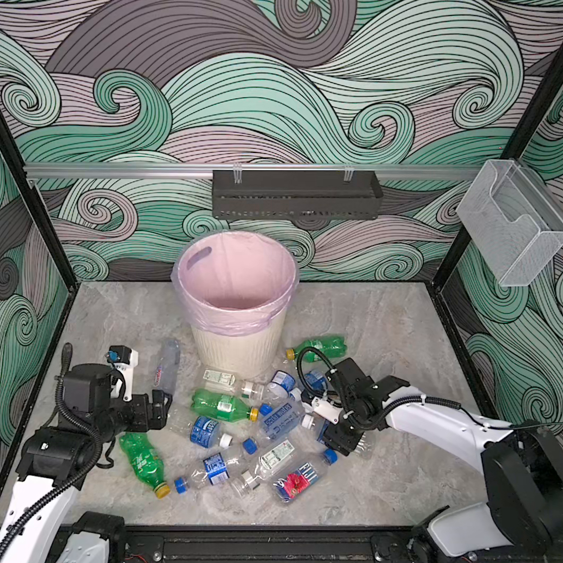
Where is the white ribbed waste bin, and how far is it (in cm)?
(231, 357), 91.8 cm
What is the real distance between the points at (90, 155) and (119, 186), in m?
0.098
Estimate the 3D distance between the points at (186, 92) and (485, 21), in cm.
60.2
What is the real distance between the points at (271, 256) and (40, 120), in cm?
61.9
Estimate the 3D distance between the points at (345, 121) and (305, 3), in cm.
24.7
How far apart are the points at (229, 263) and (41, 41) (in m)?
0.597
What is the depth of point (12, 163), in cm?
93.5
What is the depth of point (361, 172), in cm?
94.9
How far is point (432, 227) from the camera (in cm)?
112.8
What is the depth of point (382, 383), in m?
0.665
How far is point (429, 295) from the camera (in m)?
1.206
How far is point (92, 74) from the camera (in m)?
0.818
